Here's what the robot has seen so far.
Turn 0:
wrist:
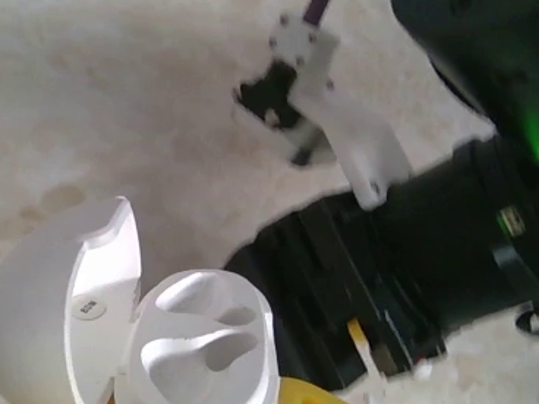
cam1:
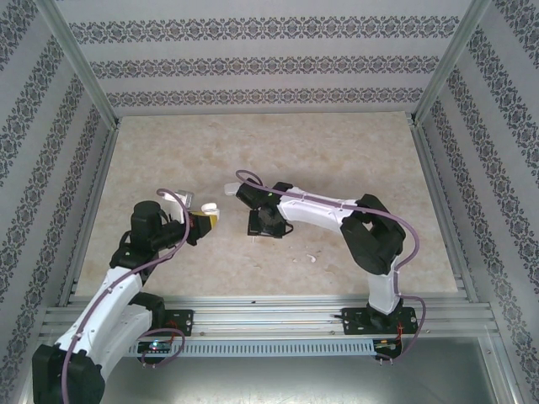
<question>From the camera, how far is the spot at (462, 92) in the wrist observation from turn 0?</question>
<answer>14.1 centimeters</answer>
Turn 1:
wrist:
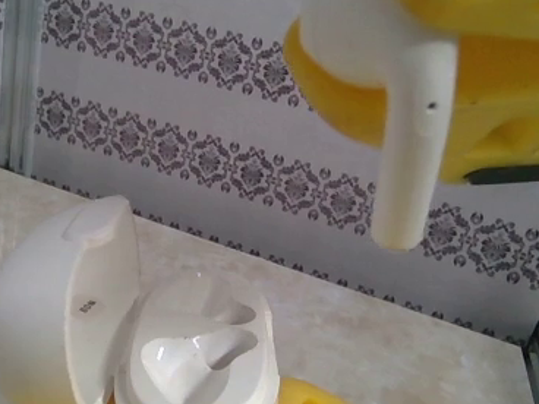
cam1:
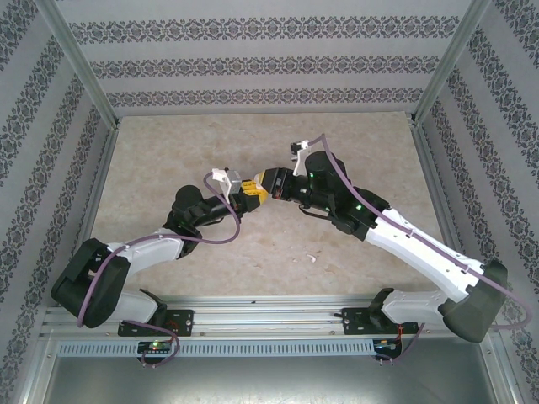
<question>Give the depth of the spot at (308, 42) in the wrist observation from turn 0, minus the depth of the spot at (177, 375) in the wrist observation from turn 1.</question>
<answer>14.0 centimeters</answer>
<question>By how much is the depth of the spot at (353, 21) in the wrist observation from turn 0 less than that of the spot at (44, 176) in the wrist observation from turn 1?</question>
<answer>18.2 centimeters</answer>
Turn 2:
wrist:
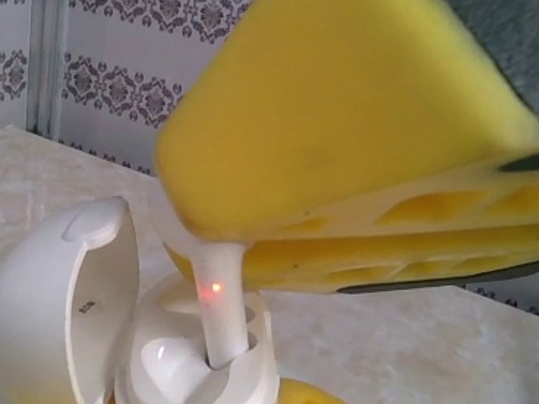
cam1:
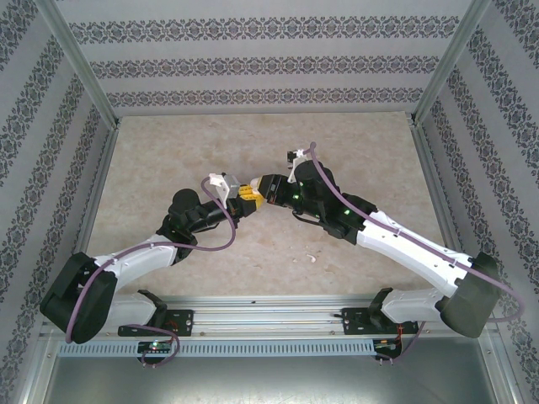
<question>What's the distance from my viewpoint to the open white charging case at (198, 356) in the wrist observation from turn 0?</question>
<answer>7.9 centimeters</answer>
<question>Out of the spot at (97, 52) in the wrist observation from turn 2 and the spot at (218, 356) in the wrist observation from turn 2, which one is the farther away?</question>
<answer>the spot at (97, 52) in the wrist observation from turn 2</answer>
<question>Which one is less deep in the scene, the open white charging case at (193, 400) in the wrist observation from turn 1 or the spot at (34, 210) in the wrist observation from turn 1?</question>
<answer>the open white charging case at (193, 400) in the wrist observation from turn 1</answer>
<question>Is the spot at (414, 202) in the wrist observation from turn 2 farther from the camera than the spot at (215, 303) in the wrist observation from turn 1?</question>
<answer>no</answer>
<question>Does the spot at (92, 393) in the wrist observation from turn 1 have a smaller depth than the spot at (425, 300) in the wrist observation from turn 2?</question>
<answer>yes</answer>
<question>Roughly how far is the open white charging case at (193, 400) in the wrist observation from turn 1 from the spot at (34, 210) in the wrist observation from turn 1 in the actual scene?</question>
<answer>65.9 centimeters</answer>
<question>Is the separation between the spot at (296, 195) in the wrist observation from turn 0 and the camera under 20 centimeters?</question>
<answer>no</answer>
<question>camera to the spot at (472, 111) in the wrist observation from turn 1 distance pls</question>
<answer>7.0 centimeters</answer>
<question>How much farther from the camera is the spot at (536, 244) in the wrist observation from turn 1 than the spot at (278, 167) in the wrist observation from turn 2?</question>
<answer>62.0 centimeters</answer>
